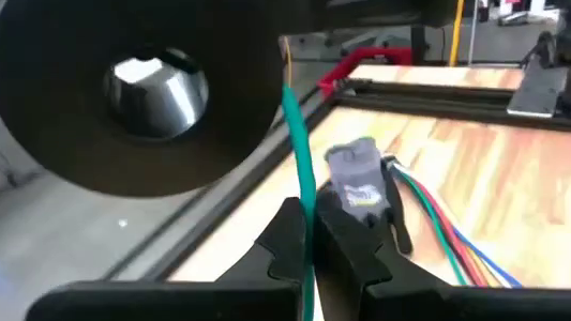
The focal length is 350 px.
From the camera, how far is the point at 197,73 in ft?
0.275

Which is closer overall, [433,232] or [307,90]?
[433,232]

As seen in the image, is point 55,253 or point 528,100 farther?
point 55,253

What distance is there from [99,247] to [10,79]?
2.027 m

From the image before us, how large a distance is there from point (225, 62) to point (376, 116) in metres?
0.571

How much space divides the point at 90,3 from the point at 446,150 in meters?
0.517

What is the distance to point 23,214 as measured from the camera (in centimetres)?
226.1

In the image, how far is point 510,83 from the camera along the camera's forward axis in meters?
0.585

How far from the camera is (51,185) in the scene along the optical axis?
8.245 ft

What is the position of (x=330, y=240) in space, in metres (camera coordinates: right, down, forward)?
(0.010, 0.017, 0.076)

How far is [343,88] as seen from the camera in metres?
0.702

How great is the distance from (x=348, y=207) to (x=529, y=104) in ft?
1.014

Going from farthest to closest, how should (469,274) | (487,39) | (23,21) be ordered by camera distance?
(487,39)
(469,274)
(23,21)

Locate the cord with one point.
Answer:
(304, 173)

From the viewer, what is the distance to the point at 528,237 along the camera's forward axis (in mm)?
368

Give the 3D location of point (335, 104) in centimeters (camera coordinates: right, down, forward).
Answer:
(9.8, -11.1, 68.6)

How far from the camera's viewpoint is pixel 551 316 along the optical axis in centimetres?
3.6

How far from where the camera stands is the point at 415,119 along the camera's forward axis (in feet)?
1.933
